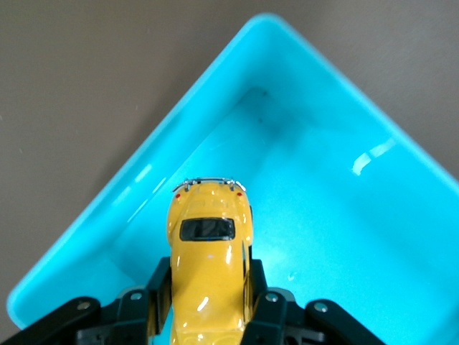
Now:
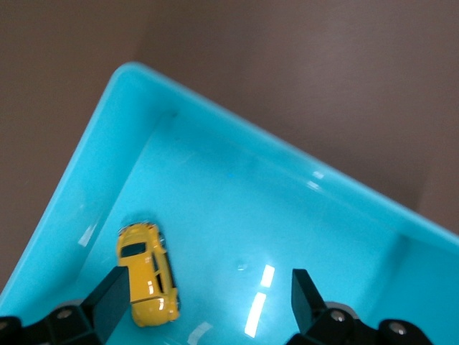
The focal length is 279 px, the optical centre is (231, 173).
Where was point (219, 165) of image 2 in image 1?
[299, 163]
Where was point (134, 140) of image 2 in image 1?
[218, 110]
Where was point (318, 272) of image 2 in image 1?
[376, 309]
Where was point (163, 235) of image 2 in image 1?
hidden
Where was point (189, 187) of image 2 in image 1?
[259, 179]
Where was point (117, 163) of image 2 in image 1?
[196, 131]
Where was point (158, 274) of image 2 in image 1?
hidden
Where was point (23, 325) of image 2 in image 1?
on the gripper
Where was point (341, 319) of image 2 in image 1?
on the gripper
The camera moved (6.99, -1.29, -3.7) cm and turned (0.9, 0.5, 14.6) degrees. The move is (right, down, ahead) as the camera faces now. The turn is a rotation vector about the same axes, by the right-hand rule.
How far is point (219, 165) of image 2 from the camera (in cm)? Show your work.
Match in image 1: (299, 163)
Lens distortion: small
With the camera's turn undone = (299, 163) rotated by (-0.9, -0.5, -14.6) degrees = (292, 151)
Shift in x = 292 − 219 = 73 px
Pixels from centre = 292 − 231 = 61 px
Depth = (focal length × move right − pixels from centre × move ahead) ÷ shift = (279 × 6.99 − 61 × (-3.7)) ÷ 73 = (1950.21 − (-225.7)) ÷ 73 = 2175.91 ÷ 73 = 29.8 cm
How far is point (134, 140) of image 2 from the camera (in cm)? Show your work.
Match in image 1: (218, 110)
Lens distortion: small
With the camera's turn undone = (218, 110) rotated by (-0.9, -0.5, -14.6) degrees = (201, 120)
Shift in x = 201 − 134 = 67 px
Pixels from centre = 201 − 231 = -30 px
Depth = (focal length × move right − pixels from centre × move ahead) ÷ shift = (279 × 6.99 − (-30) × (-3.7)) ÷ 67 = (1950.21 − 111) ÷ 67 = 1839.21 ÷ 67 = 27.5 cm
